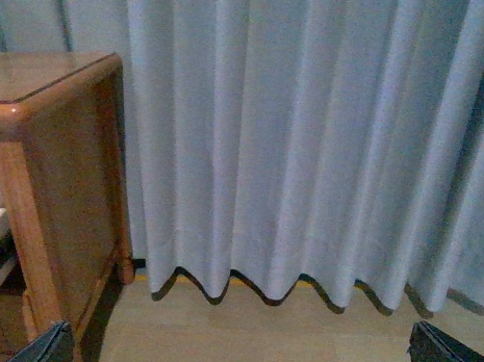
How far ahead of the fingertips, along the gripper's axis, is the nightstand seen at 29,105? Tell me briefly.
Around 367 millimeters forward.

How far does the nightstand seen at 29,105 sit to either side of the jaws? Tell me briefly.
Probably 192 millimeters to the left.

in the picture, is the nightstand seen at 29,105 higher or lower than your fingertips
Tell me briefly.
In the picture, the nightstand seen at 29,105 appears higher than the fingertips.

